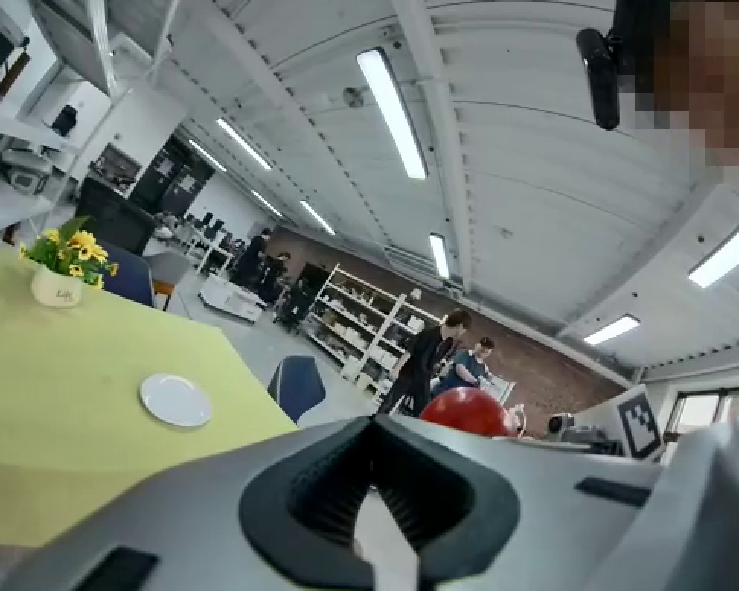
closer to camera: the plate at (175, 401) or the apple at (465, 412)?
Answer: the apple
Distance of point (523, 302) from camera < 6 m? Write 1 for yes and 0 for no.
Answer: 1
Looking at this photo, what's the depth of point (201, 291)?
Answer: 3.2 m
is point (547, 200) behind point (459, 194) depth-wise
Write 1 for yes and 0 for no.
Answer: 0
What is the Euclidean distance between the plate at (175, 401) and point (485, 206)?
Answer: 3.0 m
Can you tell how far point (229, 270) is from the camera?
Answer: 4.6 m
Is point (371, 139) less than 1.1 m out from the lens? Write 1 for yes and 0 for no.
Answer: 0
